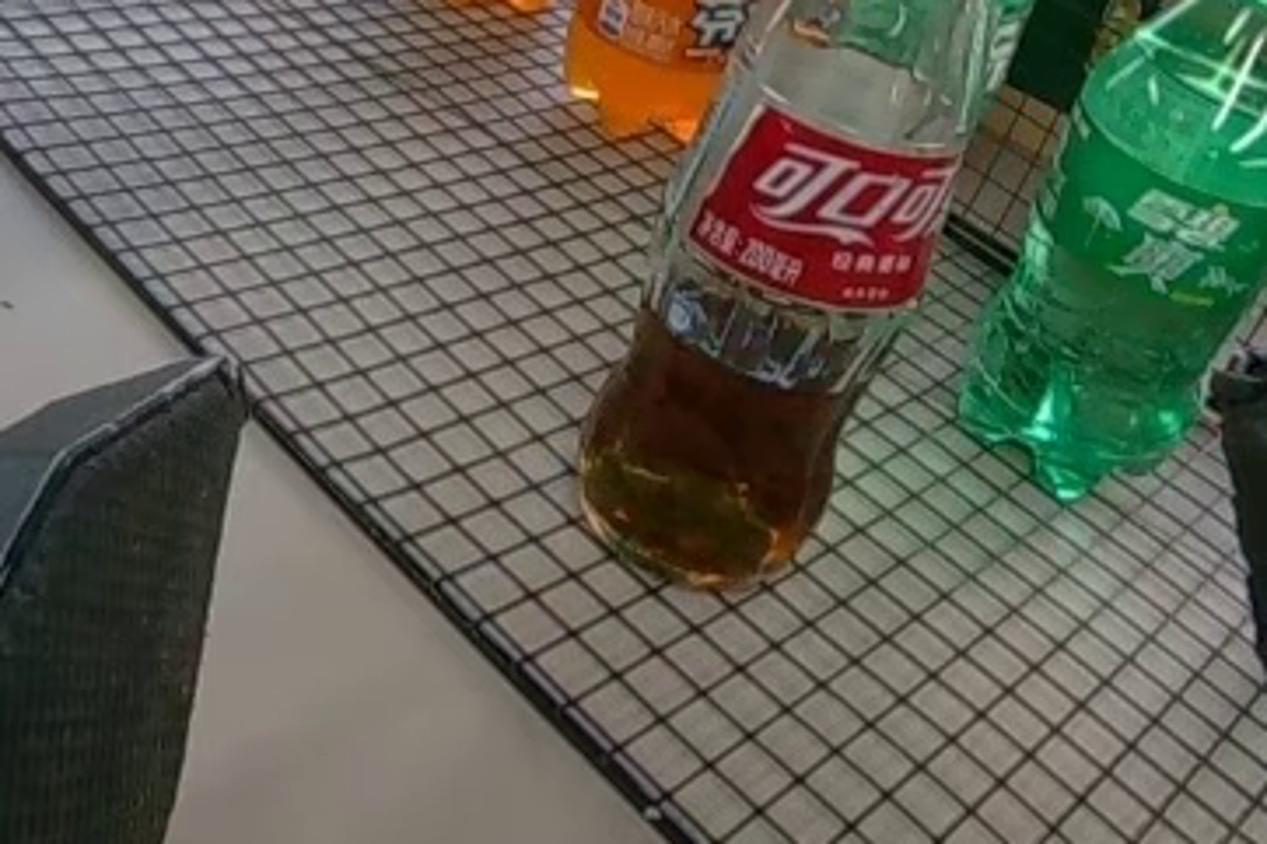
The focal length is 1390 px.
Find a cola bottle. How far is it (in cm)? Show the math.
Position in the image: (806, 201)
Edge pixels: (718, 99), (952, 192)
Size in the image = sqrt((952 - 718)^2 + (192 - 99)^2) = 252 px
True size ≈ 4.7 cm
Distance = focal length * true size / size in the image = 1390 * 4.7 / 252 = 25.9 cm
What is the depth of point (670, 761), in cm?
25.5
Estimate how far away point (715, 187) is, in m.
0.262
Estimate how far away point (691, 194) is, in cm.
26.8
